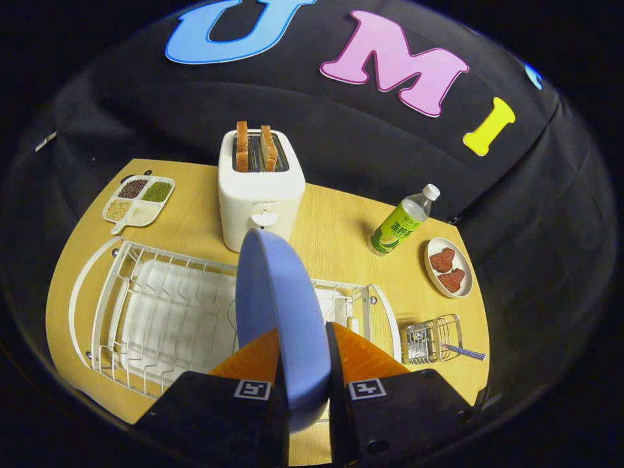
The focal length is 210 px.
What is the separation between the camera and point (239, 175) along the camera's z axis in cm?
25.8

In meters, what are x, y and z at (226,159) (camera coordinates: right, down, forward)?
(-0.123, -0.125, 0.275)

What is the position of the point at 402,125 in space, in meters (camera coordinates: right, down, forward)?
(0.241, -0.338, 0.469)

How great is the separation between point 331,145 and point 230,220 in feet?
1.260

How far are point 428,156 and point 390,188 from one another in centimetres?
18.2

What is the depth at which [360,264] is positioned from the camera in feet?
1.424

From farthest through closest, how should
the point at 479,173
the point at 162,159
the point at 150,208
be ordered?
1. the point at 479,173
2. the point at 162,159
3. the point at 150,208

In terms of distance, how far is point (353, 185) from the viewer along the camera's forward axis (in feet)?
2.139

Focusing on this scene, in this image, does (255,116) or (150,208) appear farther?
(255,116)

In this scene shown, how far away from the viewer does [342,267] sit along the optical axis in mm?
417

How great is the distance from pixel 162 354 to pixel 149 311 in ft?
0.255

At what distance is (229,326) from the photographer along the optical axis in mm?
266

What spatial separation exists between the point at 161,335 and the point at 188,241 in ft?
0.643

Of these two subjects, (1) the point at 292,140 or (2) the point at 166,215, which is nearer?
(2) the point at 166,215

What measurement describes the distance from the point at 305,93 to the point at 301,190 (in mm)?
324

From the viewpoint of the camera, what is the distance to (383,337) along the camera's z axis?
1.106 feet

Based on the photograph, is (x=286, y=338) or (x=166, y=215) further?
(x=166, y=215)

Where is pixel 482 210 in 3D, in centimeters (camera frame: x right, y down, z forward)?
(83.0, -14.1, 78.9)

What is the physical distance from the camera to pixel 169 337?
0.220 meters

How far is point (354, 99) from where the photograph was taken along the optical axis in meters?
0.408

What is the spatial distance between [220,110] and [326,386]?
0.584 m

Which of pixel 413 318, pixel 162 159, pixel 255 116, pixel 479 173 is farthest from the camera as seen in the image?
pixel 479 173

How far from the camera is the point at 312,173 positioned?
60.2 centimetres
